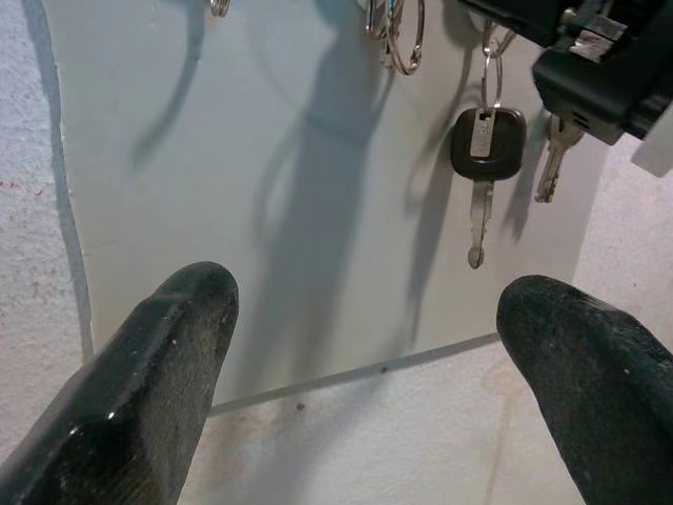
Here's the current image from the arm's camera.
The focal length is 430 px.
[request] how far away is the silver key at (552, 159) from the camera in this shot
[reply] Close to 235 mm.
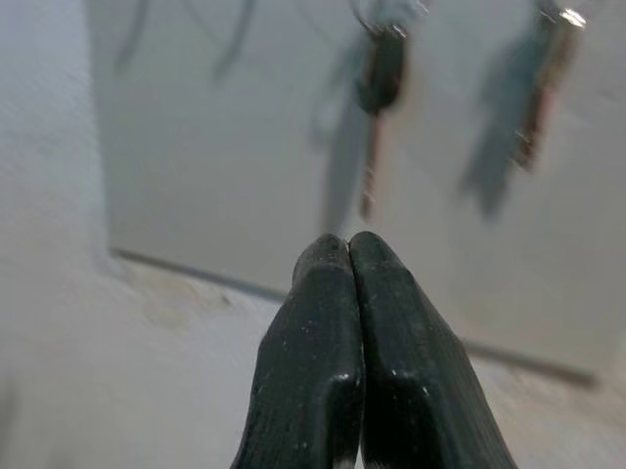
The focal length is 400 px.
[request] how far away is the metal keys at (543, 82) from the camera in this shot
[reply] Close to 145 mm.
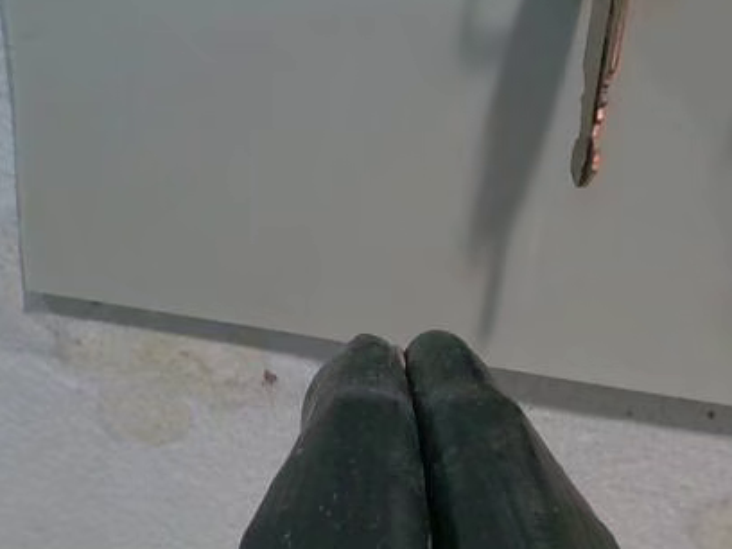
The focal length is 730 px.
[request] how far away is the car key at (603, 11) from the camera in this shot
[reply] Close to 177 mm.
